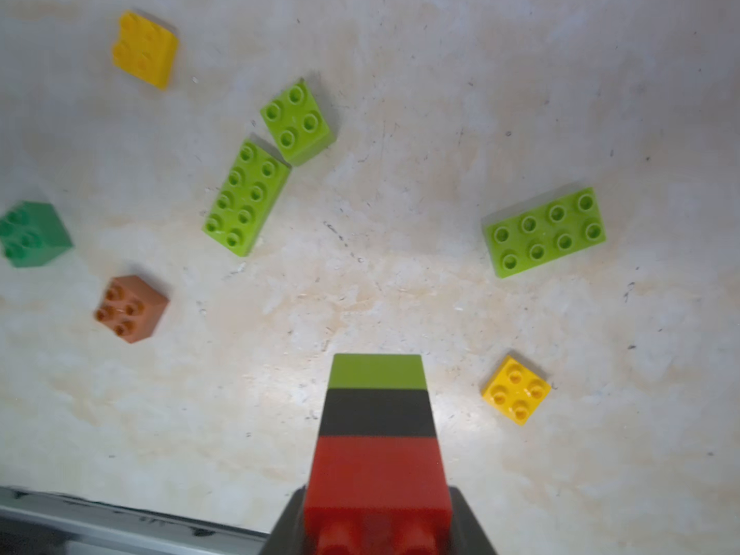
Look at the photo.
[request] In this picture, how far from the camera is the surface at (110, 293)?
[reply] Estimated at 23.9 centimeters.
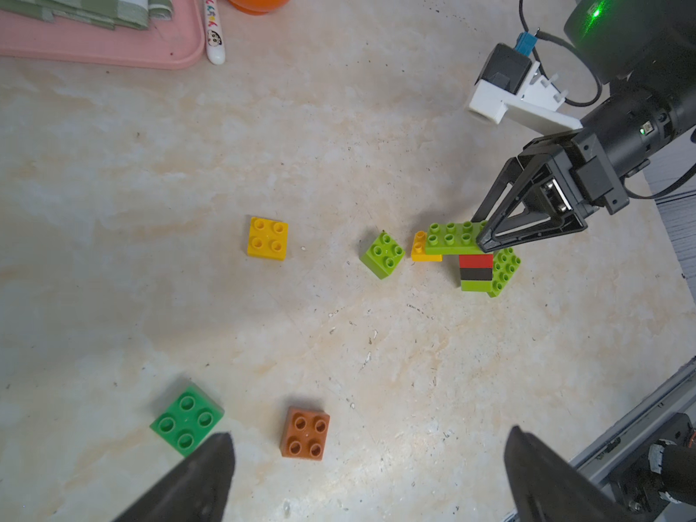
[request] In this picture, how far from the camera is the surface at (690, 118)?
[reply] Estimated at 20.4 centimeters.
